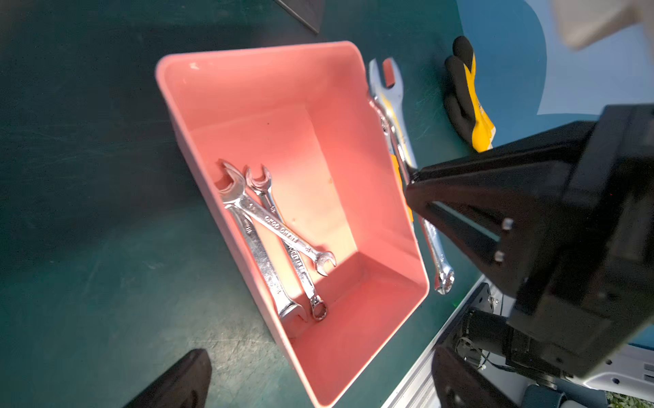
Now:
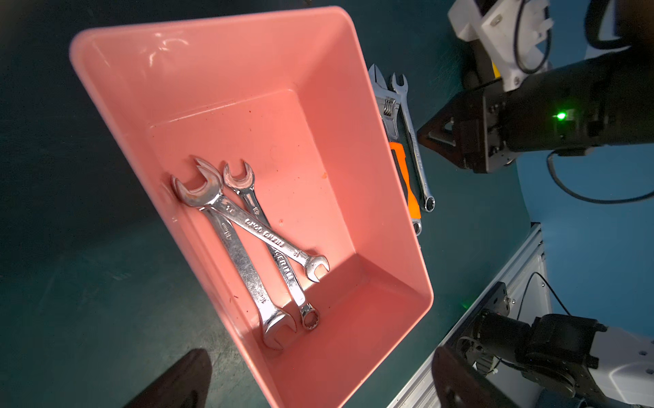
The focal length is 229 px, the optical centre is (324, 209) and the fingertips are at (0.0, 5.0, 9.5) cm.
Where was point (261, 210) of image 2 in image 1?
[277, 209]
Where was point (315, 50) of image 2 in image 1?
[328, 74]
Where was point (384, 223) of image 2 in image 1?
[383, 223]
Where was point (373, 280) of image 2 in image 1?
[374, 275]
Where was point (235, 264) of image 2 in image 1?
[255, 257]
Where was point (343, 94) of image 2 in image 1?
[349, 110]
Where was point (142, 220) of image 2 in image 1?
[174, 214]
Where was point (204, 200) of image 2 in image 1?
[231, 198]
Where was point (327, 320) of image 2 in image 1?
[334, 312]
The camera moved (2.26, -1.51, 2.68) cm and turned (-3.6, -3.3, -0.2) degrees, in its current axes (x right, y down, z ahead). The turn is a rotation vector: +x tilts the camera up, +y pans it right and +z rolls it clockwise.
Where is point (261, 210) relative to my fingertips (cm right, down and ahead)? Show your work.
Match in image 1: (277, 209)
Lens distortion: small
Without the rotation = (277, 209) rotated by (3.6, 3.3, 0.2) degrees = (291, 195)
Disparity in x = 291 - 261 = 30 px
Pixels from centre = 291 - 324 = -33 px
Depth = (focal length * move right - pixels from centre * move ahead) / disparity = (229 * 2.26 - (-33) * 2.68) / 30 = (517.54 - (-88.44)) / 30 = 605.98 / 30 = 20.2 cm
Right of the camera = (x - centre x) * depth / focal length = (261 - 324) * 20.2 / 229 = -5.6 cm
Down from the camera = (y - centre y) * depth / focal length = (210 - 209) * 20.2 / 229 = 0.1 cm
Offset = (right, down, depth) - fingertips = (-5.6, 0.1, 20.2) - (0.0, 5.0, 9.5) = (-5.6, -4.9, 10.7) cm
Would closing now pinch that exact spot? no
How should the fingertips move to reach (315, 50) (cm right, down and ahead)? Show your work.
Match in image 1: (328, 74)
Lens distortion: small
Without the rotation = (328, 74) rotated by (3.6, 3.3, 0.2) degrees = (342, 53)
Disparity in x = 342 - 315 = 27 px
Pixels from centre = 342 - 324 = 18 px
Depth = (focal length * move right - pixels from centre * move ahead) / disparity = (229 * 2.26 - 18 * 2.68) / 27 = (517.54 - 48.24) / 27 = 469.3 / 27 = 17.4 cm
Right of the camera ≈ -0.6 cm
Down from the camera ≈ -11.3 cm
Offset = (right, down, depth) - fingertips = (-0.6, -11.3, 17.4) - (0.0, 5.0, 9.5) = (-0.6, -16.3, 7.9) cm
Would closing now pinch that exact spot? no
